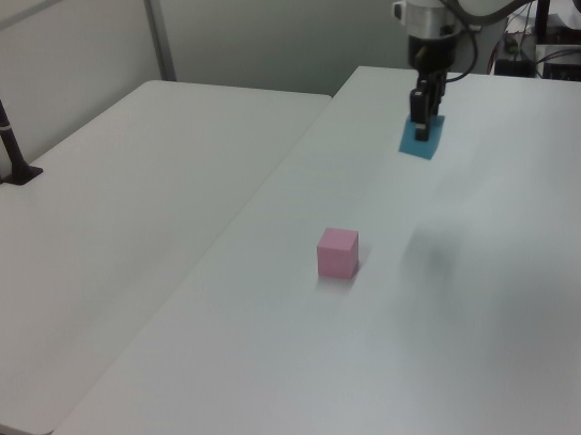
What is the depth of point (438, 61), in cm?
102.9
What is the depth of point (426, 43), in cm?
103.2
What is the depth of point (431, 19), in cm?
98.2
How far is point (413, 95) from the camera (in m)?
1.04
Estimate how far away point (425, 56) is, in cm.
102.6
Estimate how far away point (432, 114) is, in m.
1.15
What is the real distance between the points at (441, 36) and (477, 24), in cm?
11.0
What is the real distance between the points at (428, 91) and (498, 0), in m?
0.23
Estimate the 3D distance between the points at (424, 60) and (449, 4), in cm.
14.6
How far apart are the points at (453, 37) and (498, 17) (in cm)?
16.6
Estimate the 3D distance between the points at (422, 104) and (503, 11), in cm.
21.7
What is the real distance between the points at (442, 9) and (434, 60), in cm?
8.3
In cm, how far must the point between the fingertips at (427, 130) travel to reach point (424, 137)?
4.0
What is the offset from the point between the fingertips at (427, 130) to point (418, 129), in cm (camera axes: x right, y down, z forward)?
-2.1, 0.5, -3.9
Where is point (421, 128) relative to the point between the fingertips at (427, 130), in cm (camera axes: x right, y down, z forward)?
-1.8, 0.4, -4.2
